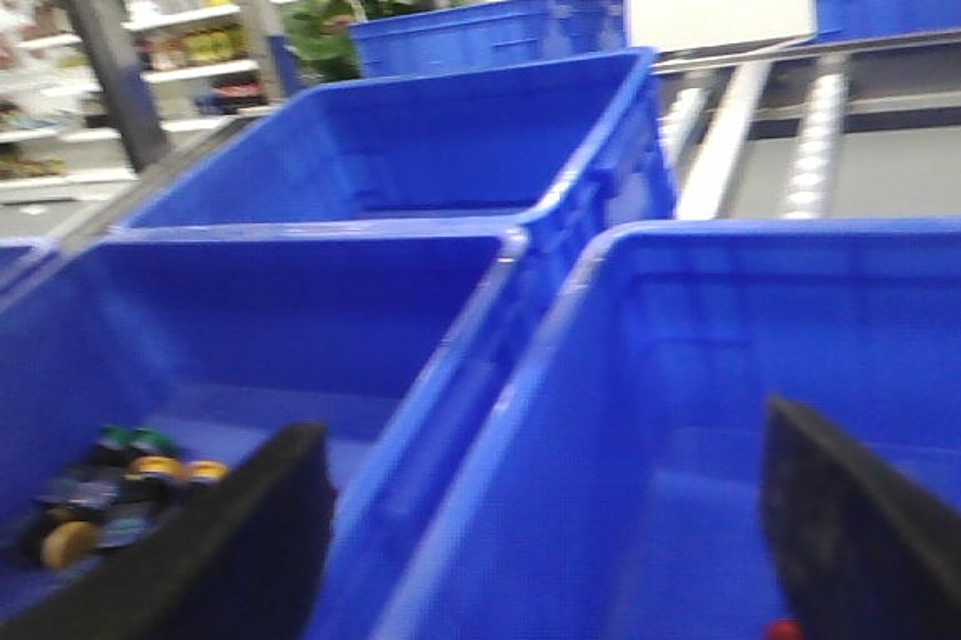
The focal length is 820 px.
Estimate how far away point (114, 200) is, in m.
1.034
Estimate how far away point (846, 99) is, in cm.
105.8
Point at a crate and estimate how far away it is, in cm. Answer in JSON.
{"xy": [530, 29], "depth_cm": 160.7}
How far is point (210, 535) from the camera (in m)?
0.082
